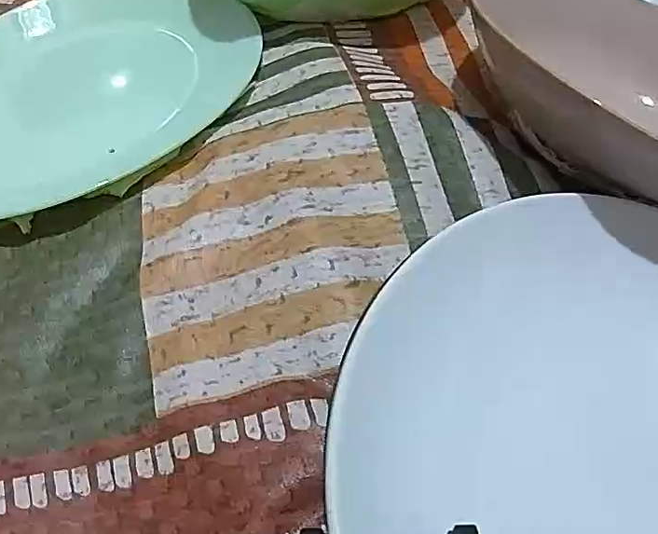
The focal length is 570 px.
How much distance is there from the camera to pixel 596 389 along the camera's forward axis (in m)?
0.146

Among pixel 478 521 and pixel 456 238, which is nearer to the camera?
pixel 478 521

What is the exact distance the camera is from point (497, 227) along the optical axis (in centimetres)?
16.3

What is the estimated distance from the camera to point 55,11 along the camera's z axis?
0.276 metres

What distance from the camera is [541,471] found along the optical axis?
129mm

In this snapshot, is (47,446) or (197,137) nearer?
(47,446)

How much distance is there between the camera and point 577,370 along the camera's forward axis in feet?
0.484

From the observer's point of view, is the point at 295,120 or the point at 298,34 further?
the point at 298,34

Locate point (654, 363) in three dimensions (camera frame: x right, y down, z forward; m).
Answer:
(0.099, 0.026, 0.153)

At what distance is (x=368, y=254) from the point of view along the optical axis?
17.4 cm

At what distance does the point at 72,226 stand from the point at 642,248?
0.632 ft

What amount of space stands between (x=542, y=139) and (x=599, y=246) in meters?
0.045

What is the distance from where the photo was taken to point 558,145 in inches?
7.28

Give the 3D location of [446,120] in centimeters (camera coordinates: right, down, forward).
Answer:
(4.2, -5.6, 20.8)

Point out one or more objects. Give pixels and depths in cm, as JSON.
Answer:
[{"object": "green plate", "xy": [71, 94], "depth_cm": 24.1}, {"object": "patterned cloth", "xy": [20, 355], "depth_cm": 15.6}, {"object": "white plate", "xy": [607, 467], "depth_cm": 13.2}]

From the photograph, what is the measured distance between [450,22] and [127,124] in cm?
16.0

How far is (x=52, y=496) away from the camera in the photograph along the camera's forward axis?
0.132m

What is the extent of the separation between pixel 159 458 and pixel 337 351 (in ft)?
0.184
